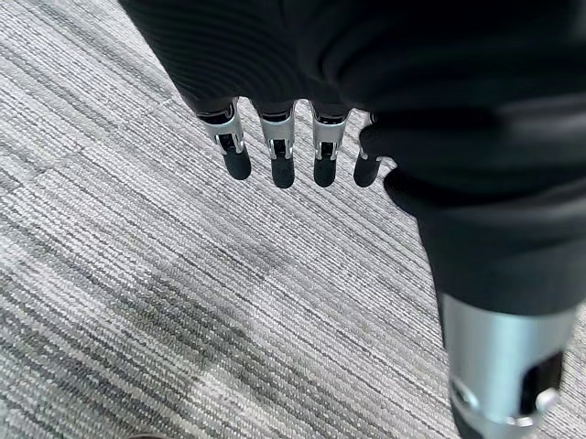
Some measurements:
Query: Depth to point (155,321), please. Roughly is fine.
Result: 8 in
Query: How far is point (193,85) to point (382,369)? Roughly is fine.
Result: 11 in
Query: Length of the straight line joining point (274,152) and point (155,321)? Roughly is fine.
Result: 6 in
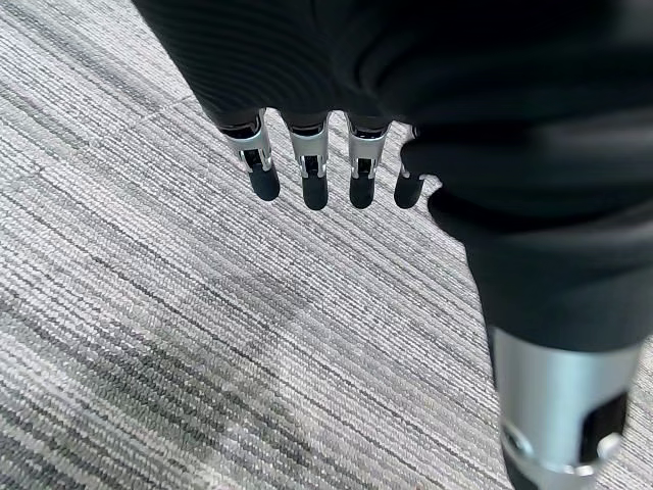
Query: Depth to point (13,366), please. Roughly is fine.
Result: 7 in
Query: How far is point (124,74) to point (4,240)? Roughly is fine.
Result: 8 in
Query: Length of the straight line joining point (412,296) and point (13,366)? Roughly is fine.
Result: 11 in
